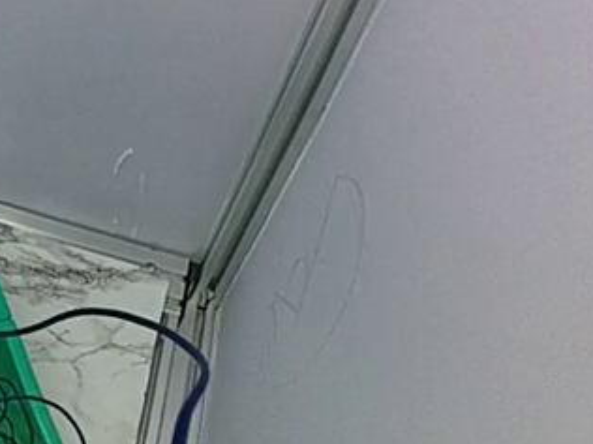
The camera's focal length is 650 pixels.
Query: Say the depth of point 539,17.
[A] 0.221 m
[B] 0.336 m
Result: [A]
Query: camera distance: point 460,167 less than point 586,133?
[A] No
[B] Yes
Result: [A]
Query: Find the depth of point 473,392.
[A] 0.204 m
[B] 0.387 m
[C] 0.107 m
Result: [A]
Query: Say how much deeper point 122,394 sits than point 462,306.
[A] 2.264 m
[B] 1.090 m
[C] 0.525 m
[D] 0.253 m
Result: [D]
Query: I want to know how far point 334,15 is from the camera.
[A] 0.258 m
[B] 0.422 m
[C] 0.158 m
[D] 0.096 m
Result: [B]
